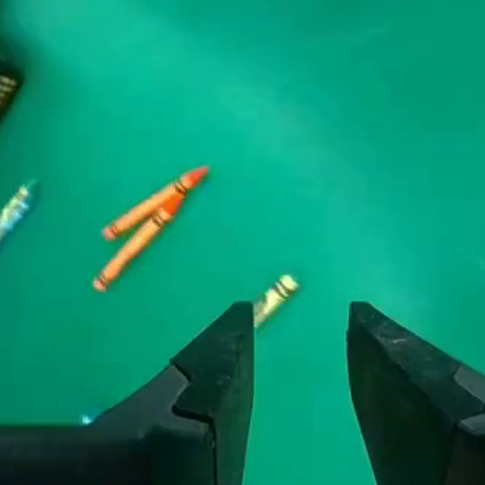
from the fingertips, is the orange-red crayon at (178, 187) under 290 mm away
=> yes
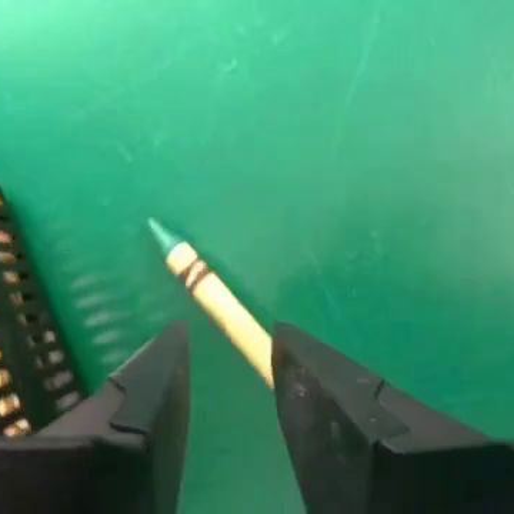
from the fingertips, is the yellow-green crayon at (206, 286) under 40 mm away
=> yes
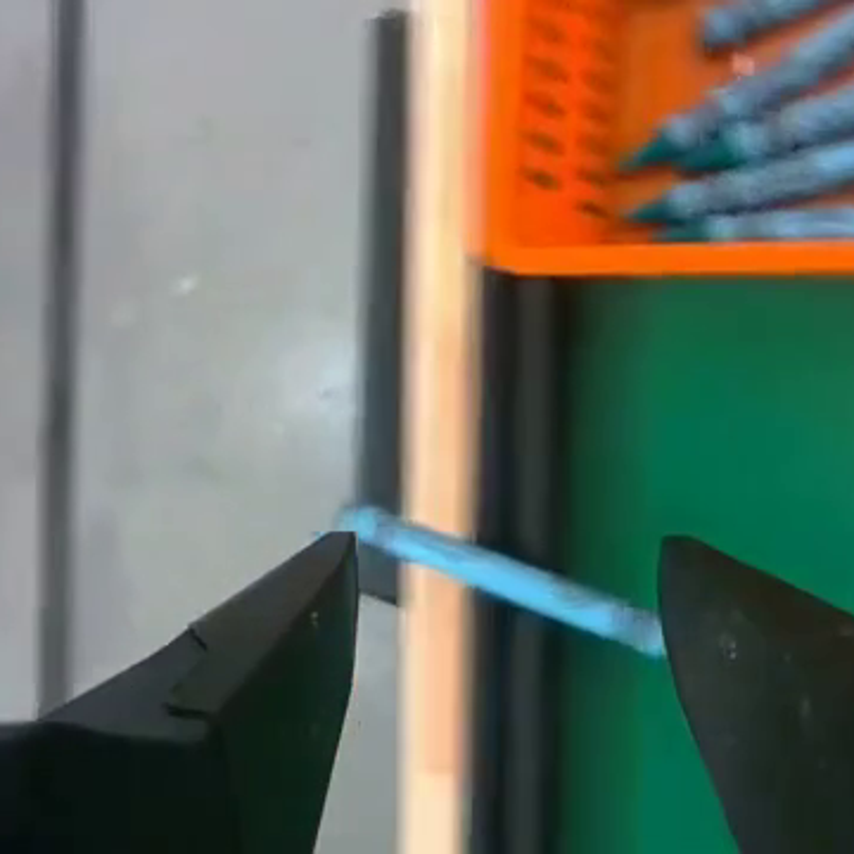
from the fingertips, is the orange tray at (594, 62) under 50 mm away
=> no
